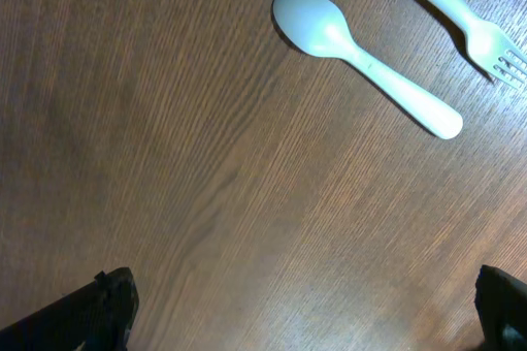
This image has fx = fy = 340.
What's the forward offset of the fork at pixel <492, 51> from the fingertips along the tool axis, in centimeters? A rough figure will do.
17 centimeters

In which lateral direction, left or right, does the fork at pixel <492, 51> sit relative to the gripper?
right

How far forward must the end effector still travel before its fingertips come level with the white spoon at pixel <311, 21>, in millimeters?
156 millimeters

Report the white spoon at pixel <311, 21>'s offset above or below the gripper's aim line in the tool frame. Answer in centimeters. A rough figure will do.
7 centimeters up

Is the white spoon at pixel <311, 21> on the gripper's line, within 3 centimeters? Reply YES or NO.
NO

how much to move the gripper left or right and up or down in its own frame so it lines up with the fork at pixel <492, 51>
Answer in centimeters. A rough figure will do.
13 centimeters right / 5 centimeters up

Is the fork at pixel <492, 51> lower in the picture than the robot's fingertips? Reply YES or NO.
NO

